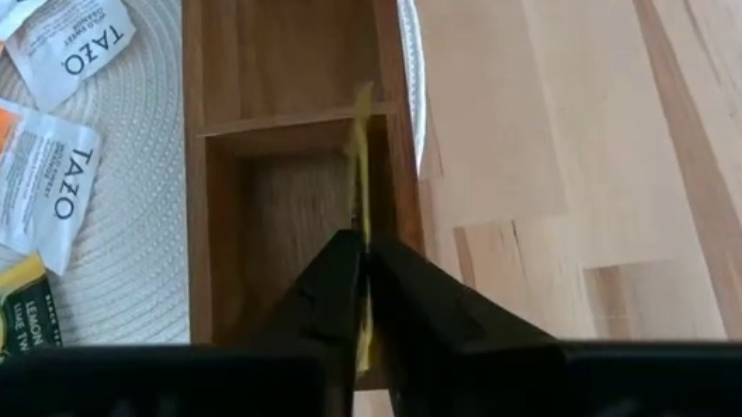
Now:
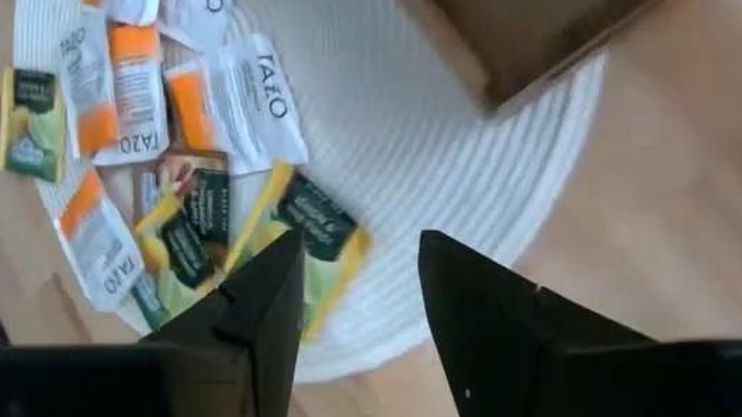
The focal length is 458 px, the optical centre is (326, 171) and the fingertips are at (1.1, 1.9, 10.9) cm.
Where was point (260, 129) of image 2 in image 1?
[38, 214]
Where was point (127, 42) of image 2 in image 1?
out of view
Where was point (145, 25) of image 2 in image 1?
out of view
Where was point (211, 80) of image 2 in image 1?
[21, 135]
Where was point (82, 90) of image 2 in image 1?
out of view
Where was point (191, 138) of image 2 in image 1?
out of view
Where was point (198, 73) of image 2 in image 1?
[14, 119]
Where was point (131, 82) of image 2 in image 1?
out of view
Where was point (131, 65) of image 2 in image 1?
out of view
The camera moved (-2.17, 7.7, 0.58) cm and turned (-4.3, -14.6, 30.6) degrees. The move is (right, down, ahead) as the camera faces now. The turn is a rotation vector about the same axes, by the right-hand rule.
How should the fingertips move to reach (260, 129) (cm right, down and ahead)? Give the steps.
In image 1: (38, 214)
Lens distortion: small
Corrected for the turn = (38, 214) rotated by (4.3, 14.6, -30.6) degrees = (223, 274)
Disparity in y = 274 − 129 = 145 px
Pixels from centre = 274 − 171 = 103 px
Depth = (focal length × move down − pixels from centre × move ahead) ÷ disparity = (458 × 7.7 − 103 × 0.58) ÷ 145 = (3526.6 − 59.74) ÷ 145 = 3466.86 ÷ 145 = 23.9 cm
Right of the camera = (x − centre x) × depth ÷ focal length = (260 − 326) × 23.9 ÷ 458 = -3.4 cm
Down from the camera = (y − centre y) × depth ÷ focal length = (129 − 171) × 23.9 ÷ 458 = -2.2 cm
Offset = (right, down, depth) − fingertips = (-3.4, -2.2, 23.9) − (1.1, 1.9, 10.9) = (-4.5, -4.1, 13.0) cm
Between the fingers? no
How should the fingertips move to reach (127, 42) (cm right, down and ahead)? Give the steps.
In image 1: out of view, so can't triangulate
Depth ≈ 26.2 cm
Right of the camera ≈ -11.5 cm
Down from the camera ≈ -7.5 cm
Offset = (right, down, depth) − fingertips = (-11.5, -7.5, 26.2) − (1.1, 1.9, 10.9) = (-12.6, -9.4, 15.3) cm
Between the fingers? no
